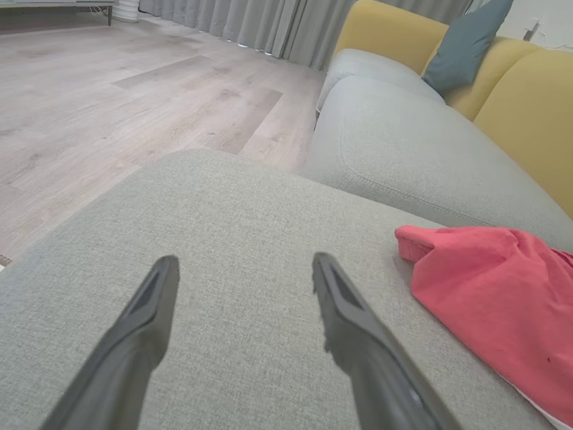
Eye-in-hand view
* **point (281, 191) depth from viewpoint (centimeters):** 41.6
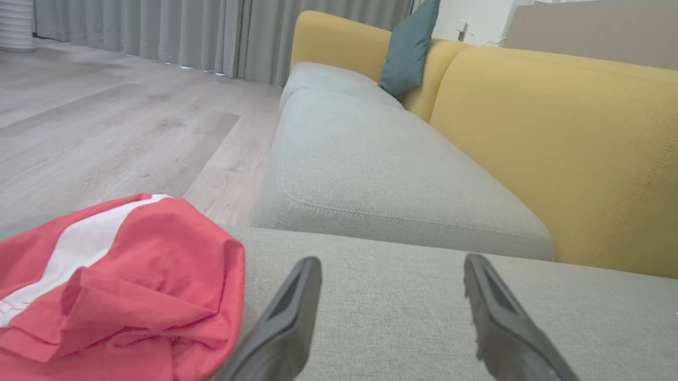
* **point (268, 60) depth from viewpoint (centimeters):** 358.8
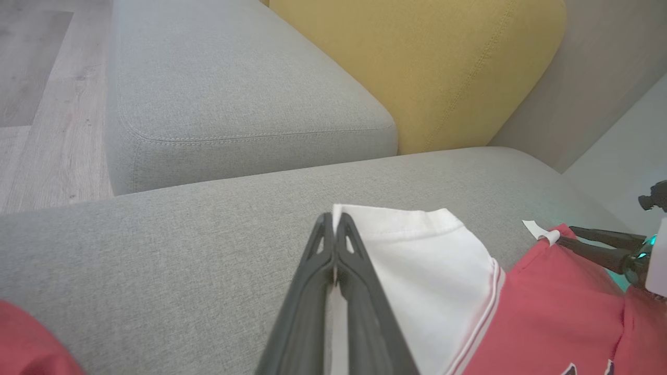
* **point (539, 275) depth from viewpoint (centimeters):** 26.2
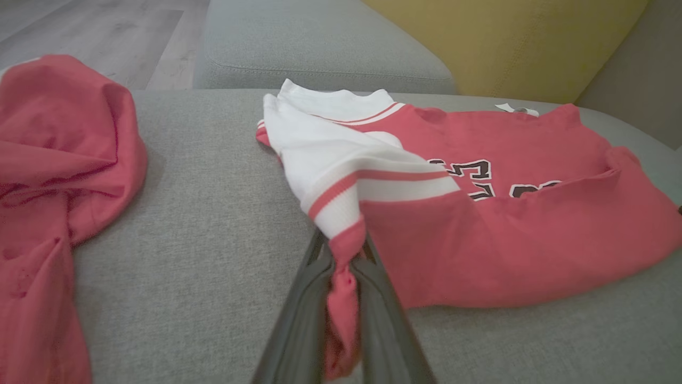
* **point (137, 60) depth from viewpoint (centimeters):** 110.9
